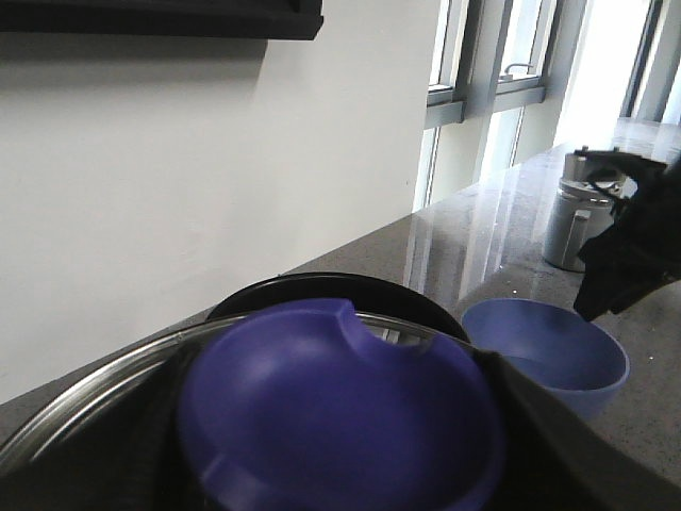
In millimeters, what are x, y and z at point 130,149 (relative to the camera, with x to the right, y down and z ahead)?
(-183, -73, 459)

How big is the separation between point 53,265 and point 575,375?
0.483 m

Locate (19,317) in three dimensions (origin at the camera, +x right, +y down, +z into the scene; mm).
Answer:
(-259, 67, 426)

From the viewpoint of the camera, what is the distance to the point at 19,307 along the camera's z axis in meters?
0.424

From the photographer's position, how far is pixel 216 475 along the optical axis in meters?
0.076

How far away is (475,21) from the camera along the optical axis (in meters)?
1.589

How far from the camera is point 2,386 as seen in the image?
43.3cm

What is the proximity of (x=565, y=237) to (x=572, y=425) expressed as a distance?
0.740 meters

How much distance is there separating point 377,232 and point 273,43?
1.215ft

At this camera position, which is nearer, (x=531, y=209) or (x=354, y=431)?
(x=354, y=431)

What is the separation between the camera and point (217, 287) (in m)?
0.600

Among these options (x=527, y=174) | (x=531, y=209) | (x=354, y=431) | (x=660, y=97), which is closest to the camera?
(x=354, y=431)

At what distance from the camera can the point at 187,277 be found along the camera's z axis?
0.557 meters

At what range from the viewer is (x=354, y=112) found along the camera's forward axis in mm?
713

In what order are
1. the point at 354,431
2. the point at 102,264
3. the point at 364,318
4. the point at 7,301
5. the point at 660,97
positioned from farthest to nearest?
the point at 660,97 → the point at 102,264 → the point at 7,301 → the point at 364,318 → the point at 354,431

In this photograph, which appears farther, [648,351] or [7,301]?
[648,351]

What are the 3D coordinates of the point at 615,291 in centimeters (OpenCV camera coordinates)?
(23.7, 5.0, 45.8)

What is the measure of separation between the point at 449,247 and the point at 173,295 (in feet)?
1.424

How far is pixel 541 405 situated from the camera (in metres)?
0.081

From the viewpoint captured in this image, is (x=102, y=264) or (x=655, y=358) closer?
(x=102, y=264)

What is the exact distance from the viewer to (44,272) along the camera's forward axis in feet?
1.412

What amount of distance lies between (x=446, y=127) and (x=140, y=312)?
1.394 m

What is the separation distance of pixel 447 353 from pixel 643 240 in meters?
0.406
